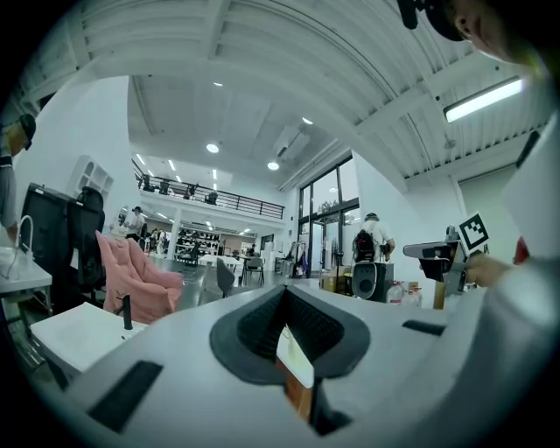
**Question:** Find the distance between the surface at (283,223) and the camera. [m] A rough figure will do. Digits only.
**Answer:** 7.0

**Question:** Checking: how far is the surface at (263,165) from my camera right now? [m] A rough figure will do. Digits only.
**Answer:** 6.7

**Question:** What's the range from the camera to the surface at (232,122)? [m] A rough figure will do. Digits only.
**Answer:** 4.4

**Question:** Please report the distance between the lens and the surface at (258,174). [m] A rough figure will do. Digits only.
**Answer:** 6.8

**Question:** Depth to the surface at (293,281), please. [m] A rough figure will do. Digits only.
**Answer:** 4.3

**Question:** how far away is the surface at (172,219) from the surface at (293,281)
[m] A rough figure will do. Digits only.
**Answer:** 6.6

